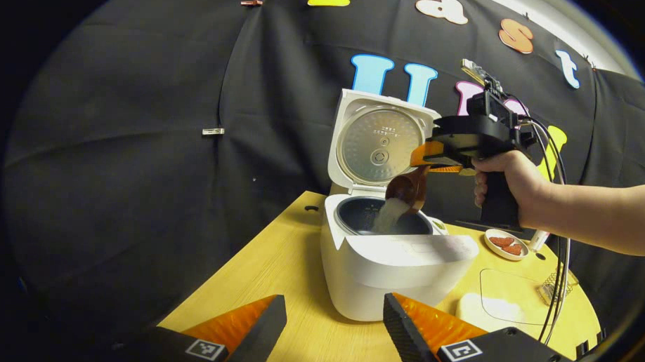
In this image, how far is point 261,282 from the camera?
14.82 inches

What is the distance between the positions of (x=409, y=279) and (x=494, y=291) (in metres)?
0.378

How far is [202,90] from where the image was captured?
2.213 ft

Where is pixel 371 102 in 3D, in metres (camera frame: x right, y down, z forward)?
(0.097, -0.183, 0.426)

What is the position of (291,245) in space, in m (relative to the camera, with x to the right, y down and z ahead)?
(-0.077, 0.176, 0.516)

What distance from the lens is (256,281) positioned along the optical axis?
0.375m

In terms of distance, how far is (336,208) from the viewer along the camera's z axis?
0.434 meters

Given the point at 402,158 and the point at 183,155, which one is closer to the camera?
the point at 402,158

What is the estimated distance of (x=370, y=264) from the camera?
0.828 ft

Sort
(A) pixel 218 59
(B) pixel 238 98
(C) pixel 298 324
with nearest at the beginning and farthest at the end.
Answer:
1. (C) pixel 298 324
2. (A) pixel 218 59
3. (B) pixel 238 98

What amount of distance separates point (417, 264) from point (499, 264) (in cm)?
54.2

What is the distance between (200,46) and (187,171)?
52.8 centimetres

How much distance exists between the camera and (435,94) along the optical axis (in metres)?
0.722

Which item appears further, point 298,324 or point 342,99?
point 342,99

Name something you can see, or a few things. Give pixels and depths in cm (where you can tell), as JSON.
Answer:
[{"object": "table", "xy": [331, 360], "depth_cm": 22.6}, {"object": "tilted wooden spoon", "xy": [407, 189]}, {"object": "open rice cooker", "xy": [398, 262], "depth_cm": 24.9}]

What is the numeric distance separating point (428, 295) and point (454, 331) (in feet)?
0.861

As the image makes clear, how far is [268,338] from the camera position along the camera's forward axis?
3.70 inches

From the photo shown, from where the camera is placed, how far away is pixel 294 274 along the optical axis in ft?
1.370
